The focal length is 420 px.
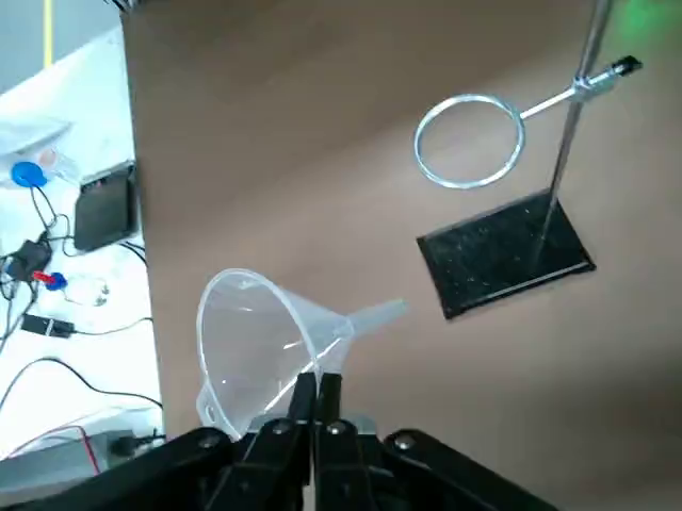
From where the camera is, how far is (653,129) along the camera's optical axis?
57.7 centimetres

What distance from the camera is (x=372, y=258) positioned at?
0.659 m

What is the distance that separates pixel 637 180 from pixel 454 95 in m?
0.308

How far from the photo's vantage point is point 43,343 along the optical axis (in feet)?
2.766

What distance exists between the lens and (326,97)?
0.793 m

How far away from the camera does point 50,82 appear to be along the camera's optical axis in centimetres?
114.0

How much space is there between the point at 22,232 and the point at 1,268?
94 millimetres

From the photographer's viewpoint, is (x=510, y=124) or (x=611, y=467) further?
(x=510, y=124)

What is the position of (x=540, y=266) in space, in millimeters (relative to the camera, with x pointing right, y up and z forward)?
(269, -7, 560)

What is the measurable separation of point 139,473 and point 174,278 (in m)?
0.743

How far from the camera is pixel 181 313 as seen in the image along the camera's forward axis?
0.750 m

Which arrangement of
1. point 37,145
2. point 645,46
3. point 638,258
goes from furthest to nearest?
point 37,145
point 645,46
point 638,258

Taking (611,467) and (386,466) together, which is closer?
(386,466)

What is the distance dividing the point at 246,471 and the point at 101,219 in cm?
91.2

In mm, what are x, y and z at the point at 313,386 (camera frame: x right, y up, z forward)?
(-10, -43, 142)

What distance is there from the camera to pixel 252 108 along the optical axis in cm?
84.8

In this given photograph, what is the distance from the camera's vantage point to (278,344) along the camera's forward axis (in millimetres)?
230

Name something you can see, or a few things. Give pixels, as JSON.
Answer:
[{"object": "ring", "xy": [469, 141]}]
